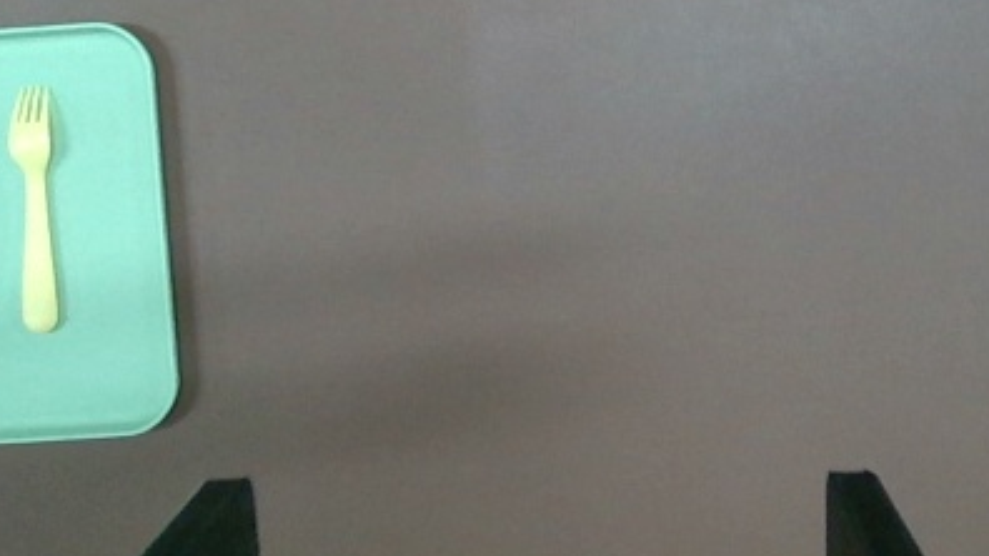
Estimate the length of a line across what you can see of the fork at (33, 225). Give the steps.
Physical size: about 15.7 cm
Edge pixels: (27, 89), (38, 331)
Size in the image = sqrt((38 - 27)^2 + (331 - 89)^2) = 242 px
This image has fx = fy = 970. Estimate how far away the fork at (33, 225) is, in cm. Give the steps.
Depth = focal length * physical size / size in the image = 970 * 15.7 / 242 = 62.9 cm
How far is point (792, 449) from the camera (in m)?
0.631
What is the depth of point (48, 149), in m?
0.620
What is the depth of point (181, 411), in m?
0.632
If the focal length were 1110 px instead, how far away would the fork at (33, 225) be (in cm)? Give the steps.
Depth = focal length * physical size / size in the image = 1110 * 15.7 / 242 = 72.0 cm
